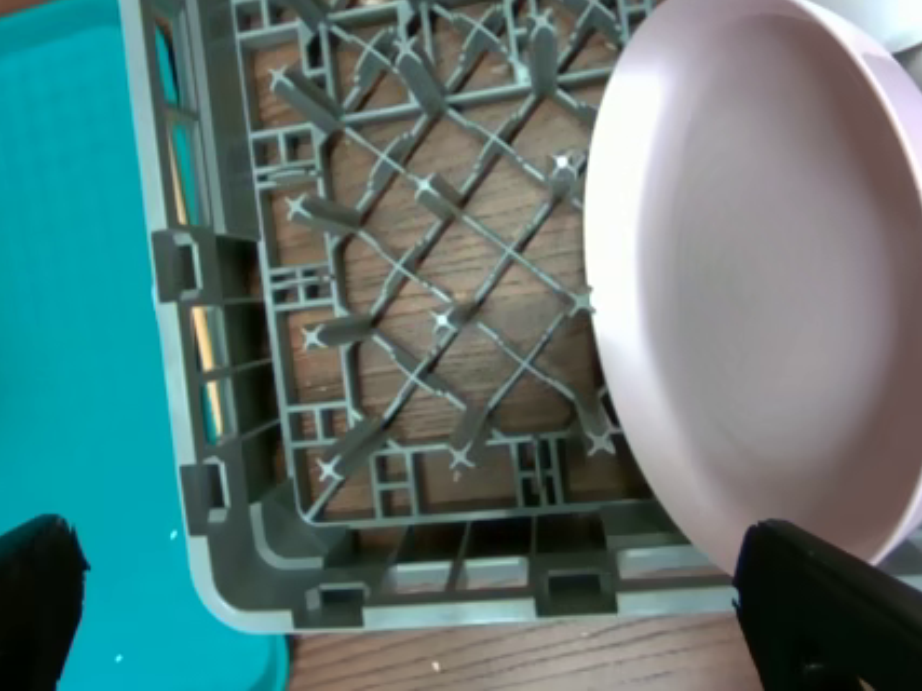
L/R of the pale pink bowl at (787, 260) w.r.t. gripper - right
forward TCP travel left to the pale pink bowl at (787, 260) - 13.1 cm
